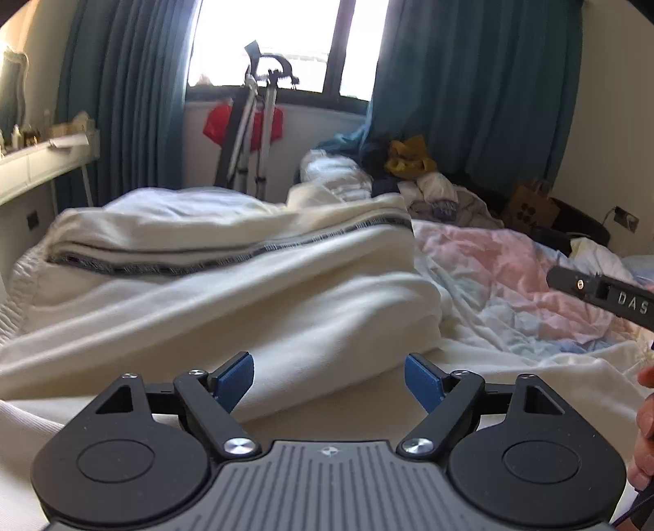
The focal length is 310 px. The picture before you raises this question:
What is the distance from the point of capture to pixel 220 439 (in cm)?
6.2

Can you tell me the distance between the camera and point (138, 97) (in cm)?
121.2

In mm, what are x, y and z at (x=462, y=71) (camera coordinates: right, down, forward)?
(757, -1205, 1305)

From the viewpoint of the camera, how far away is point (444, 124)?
4.873ft

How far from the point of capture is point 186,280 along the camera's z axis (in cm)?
26.7

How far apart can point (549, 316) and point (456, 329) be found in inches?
9.20

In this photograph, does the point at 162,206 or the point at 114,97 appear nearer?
the point at 162,206

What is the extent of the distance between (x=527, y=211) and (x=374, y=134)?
1.017m

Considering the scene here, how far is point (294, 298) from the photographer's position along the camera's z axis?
246mm

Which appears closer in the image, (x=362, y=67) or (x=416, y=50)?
(x=416, y=50)

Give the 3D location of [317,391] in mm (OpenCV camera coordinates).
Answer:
(-7, 69, 194)

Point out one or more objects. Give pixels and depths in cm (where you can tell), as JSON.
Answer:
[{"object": "cream garment", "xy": [229, 294], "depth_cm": 21.8}, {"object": "folded stand", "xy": [249, 134]}]

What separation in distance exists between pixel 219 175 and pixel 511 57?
1.878m

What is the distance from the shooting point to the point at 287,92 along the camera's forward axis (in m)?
1.456

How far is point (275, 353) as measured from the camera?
0.654ft

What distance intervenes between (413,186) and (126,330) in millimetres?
1189

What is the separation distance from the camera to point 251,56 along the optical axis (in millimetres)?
1034

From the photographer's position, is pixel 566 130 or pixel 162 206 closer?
pixel 162 206
